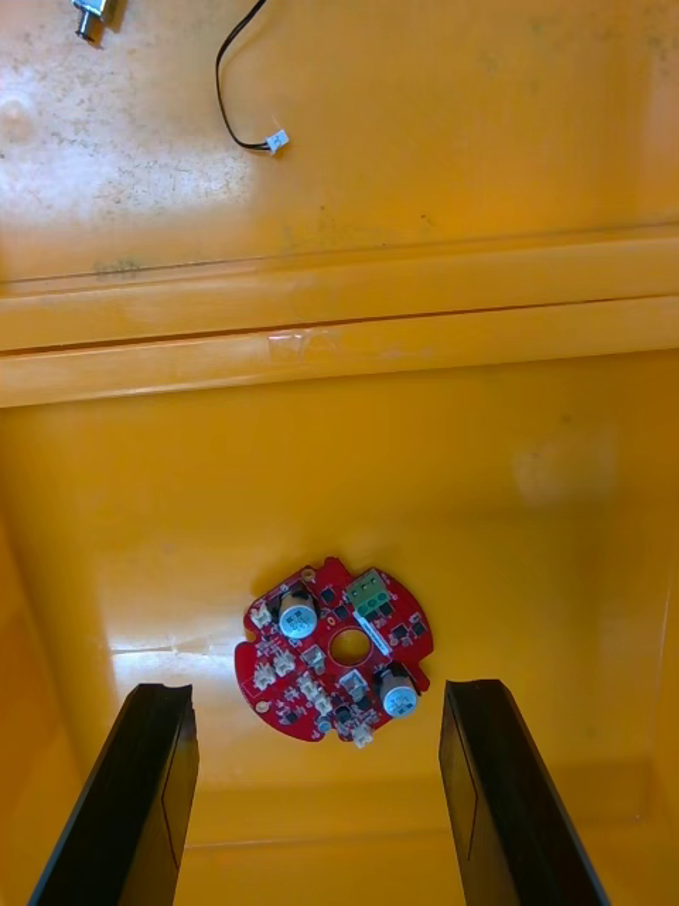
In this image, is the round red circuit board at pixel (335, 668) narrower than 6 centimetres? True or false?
False
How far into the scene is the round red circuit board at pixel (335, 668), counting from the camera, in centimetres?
About 25.6 centimetres
